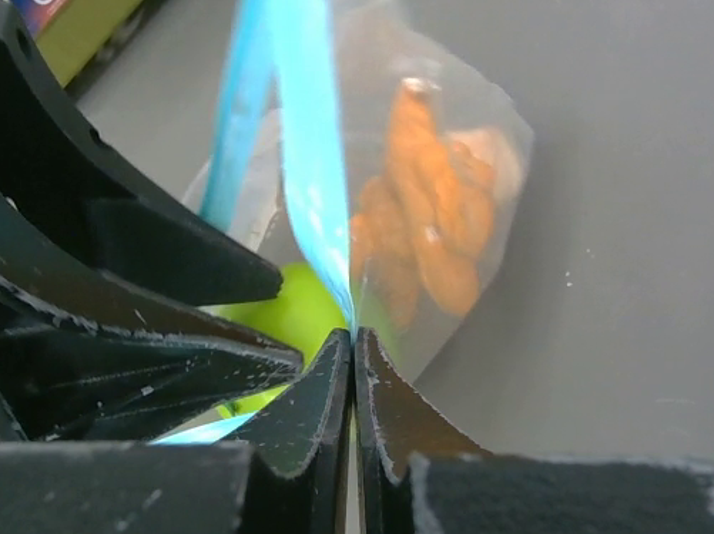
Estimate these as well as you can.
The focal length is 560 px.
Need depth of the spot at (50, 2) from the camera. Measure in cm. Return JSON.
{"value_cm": 36.3}
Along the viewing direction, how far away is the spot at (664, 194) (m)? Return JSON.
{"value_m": 0.261}
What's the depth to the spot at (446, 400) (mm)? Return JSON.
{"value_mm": 269}
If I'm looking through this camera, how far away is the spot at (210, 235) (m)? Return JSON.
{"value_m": 0.185}
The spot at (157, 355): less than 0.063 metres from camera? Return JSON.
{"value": false}
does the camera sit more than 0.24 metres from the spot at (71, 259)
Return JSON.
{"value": false}
